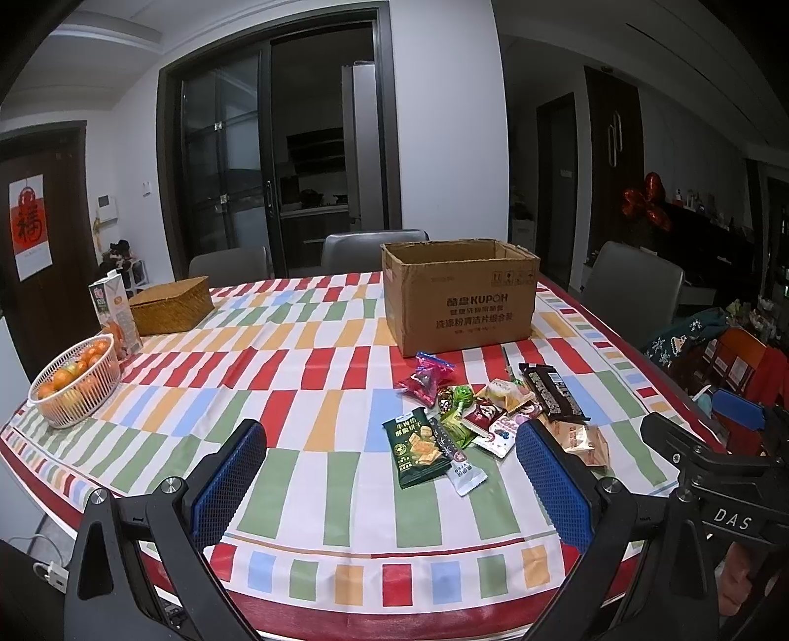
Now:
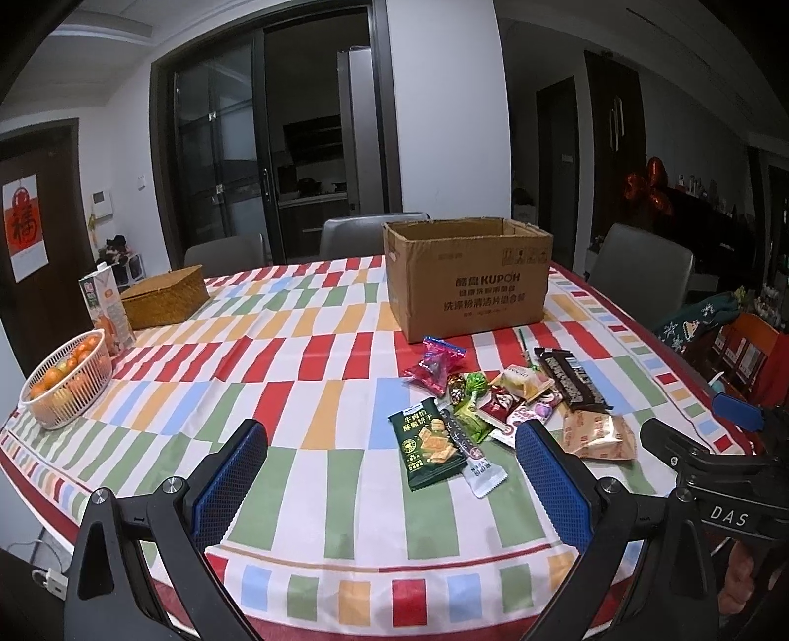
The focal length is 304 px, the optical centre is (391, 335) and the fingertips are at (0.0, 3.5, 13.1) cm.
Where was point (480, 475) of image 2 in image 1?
[462, 475]
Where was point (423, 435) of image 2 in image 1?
[413, 440]
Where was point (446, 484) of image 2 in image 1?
[432, 483]
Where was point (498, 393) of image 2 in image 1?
[482, 404]
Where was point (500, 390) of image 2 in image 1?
[484, 402]
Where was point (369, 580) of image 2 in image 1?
[362, 564]
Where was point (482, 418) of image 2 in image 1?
[466, 426]
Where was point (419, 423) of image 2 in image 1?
[410, 430]
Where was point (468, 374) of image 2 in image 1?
[456, 387]
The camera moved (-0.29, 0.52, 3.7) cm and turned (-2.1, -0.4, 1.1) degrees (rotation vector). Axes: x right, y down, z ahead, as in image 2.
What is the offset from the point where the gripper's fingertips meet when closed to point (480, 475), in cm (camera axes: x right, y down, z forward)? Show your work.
In image 1: (462, 475)
Lens distortion: too large to triangulate
Estimated depth ≈ 22.8 cm
Right of the camera ≈ 7.5 cm
Down from the camera ≈ 11.7 cm
From the fingertips = (right, down, depth) − fingertips = (7.5, 11.7, 22.8) − (0.0, 3.5, 13.1) = (7.5, 8.2, 9.7) cm
Would closing now pinch that exact spot? no
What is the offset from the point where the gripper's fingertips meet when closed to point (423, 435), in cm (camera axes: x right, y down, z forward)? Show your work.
In image 1: (413, 440)
Lens distortion: small
Corrected for the turn = (413, 440) rotated by (2.1, 0.4, -1.1) degrees = (417, 427)
Shift in y = 427 − 435 = -8 px, too small to triangulate
Estimated depth ≈ 26.6 cm
Right of the camera ≈ 3.0 cm
Down from the camera ≈ 9.1 cm
From the fingertips = (right, down, depth) − fingertips = (3.0, 9.1, 26.6) − (0.0, 3.5, 13.1) = (3.0, 5.6, 13.5) cm
Would closing now pinch that exact spot? no
